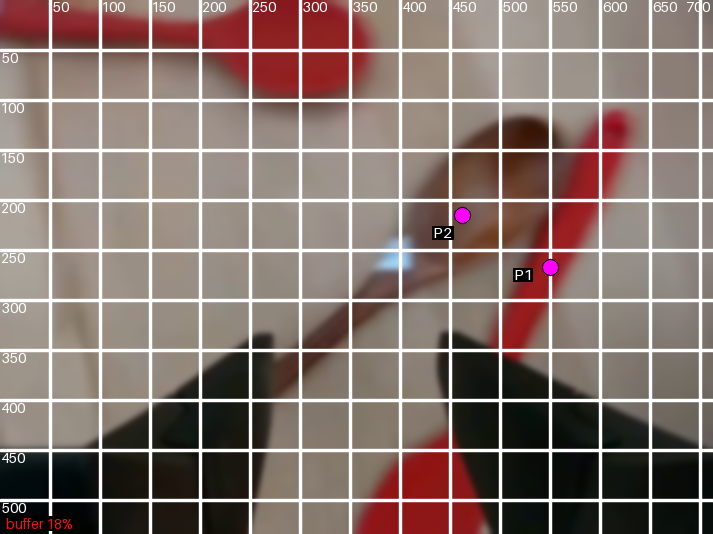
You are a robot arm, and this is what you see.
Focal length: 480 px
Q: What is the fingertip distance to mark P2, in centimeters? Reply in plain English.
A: The distance separating mark P2 from the fingertips is 9.2 cm.
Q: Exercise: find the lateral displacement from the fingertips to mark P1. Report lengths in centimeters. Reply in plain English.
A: The horizontal offset in the image from the tool tip to mark P1 is 7.9 cm right.
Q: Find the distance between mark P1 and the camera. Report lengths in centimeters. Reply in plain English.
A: The distance between the lens and mark P1 is 17.8 cm.
